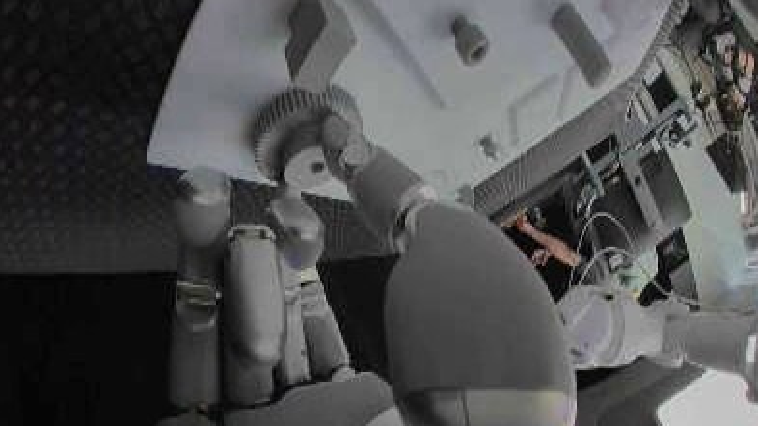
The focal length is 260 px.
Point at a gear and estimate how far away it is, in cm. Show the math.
Pixel: (296, 110)
Edges: (255, 153), (346, 92)
Span in the image = sqrt((346 - 255)**2 + (153 - 92)**2) = 110 px
True span ~ 5.2 cm
Depth = focal length * true span / span in the image = 260 * 5.2 / 110 = 12.3 cm
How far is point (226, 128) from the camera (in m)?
0.117
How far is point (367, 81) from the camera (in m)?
0.127
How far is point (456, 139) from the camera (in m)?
0.221
